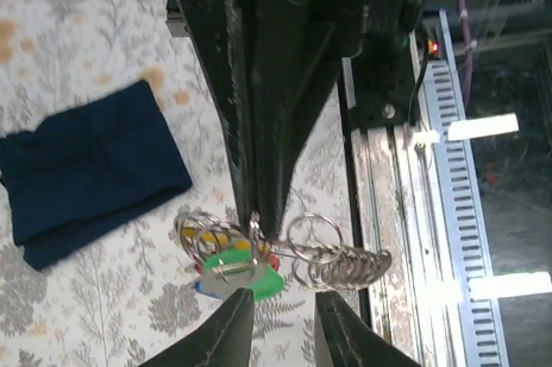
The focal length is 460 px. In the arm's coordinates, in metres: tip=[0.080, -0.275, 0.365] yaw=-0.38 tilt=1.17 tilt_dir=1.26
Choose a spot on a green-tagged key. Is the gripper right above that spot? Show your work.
Green-tagged key: pixel (258, 277)
Spot straight below the gripper: (336, 352)
Offset right in the picture ≈ -0.012 m
Offset up in the picture ≈ 0.012 m
Picture right, in the arm's axes = (cos(yaw), sin(yaw)) = (cos(-0.38), sin(-0.38)) = (0.929, -0.371)
Picture up, in the arm's axes = (-sin(yaw), cos(yaw)) = (0.371, 0.929)
Move = offset right · picture right + offset up · picture up = -0.012 · (0.929, -0.371) + 0.012 · (0.371, 0.929) = (-0.007, 0.016) m
Target = tip + move = (0.080, -0.275) + (-0.007, 0.016) = (0.073, -0.259) m
Length of the move = √((-0.007)² + 0.016²) = 0.017 m
Lined up (within 0.02 m)? 0.017 < 0.02, so yes
